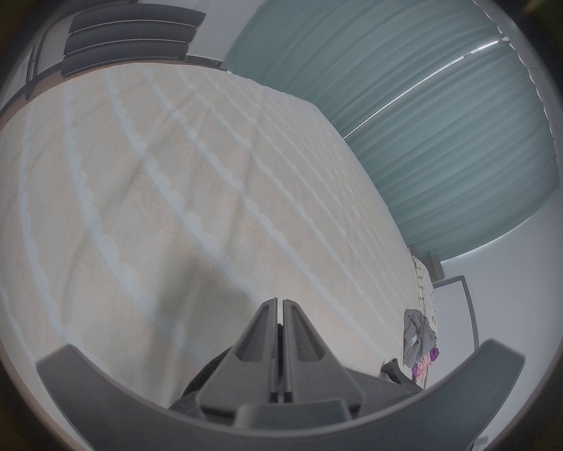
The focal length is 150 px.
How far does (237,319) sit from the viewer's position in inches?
5.15

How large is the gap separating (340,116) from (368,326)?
4.801 ft

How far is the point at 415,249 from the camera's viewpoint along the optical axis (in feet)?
4.336

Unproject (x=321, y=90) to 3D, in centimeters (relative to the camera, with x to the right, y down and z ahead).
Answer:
(36.2, -118.7, 103.8)

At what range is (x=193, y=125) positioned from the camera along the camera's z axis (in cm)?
18.2

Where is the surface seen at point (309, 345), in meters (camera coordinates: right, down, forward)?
(0.012, 0.051, 0.054)

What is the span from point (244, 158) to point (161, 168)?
0.399ft

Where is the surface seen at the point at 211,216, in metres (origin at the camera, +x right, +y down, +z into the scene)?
(-0.073, -0.010, 0.154)

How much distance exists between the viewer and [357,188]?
0.569 meters

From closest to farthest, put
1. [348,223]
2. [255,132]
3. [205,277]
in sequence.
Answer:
[205,277] < [255,132] < [348,223]

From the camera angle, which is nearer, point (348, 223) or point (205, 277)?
point (205, 277)

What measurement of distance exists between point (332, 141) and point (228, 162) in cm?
63.7

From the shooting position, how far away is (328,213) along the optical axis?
0.318 m

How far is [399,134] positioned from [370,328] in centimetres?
141.8

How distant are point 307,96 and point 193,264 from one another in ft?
5.253

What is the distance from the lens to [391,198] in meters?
1.230

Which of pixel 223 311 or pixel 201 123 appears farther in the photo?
pixel 201 123

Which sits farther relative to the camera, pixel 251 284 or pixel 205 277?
pixel 251 284

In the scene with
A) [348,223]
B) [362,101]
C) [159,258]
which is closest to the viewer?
[159,258]

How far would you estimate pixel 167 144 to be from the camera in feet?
0.482

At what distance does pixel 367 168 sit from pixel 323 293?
4.506ft

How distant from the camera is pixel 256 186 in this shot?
21.4cm

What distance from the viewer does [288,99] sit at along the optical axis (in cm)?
53.3
